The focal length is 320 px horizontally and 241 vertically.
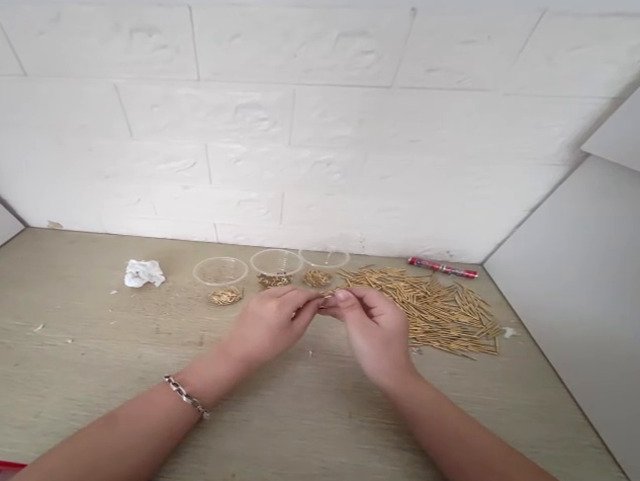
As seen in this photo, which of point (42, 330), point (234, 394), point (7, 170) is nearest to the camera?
point (234, 394)

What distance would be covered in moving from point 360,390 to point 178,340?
0.212 metres

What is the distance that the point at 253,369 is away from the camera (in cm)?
26.6

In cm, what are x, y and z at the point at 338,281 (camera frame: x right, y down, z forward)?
(2.5, 7.9, 47.7)

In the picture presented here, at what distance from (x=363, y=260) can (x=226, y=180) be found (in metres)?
0.269

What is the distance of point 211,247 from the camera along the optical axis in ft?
1.700

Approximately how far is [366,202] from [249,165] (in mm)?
176

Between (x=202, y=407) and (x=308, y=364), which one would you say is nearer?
(x=202, y=407)

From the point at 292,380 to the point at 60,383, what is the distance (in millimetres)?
242

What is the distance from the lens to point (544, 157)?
17.37 inches

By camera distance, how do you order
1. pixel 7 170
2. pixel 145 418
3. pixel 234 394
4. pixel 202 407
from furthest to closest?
pixel 7 170 > pixel 234 394 > pixel 202 407 > pixel 145 418

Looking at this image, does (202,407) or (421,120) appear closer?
(202,407)

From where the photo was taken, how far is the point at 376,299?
0.306 metres

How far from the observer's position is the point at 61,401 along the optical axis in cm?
24.8

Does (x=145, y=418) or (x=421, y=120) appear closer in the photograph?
(x=145, y=418)

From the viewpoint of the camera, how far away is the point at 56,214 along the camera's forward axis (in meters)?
0.496

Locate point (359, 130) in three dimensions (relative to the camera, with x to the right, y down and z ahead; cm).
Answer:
(3.9, -16.0, 40.4)

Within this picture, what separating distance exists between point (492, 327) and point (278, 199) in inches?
14.07

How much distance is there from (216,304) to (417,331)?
0.257 meters

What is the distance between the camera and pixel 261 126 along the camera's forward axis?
0.400 metres

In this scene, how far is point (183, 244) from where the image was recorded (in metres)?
0.516

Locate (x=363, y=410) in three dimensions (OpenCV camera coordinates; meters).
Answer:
(0.042, 0.217, 0.298)

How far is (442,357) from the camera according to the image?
0.377 metres
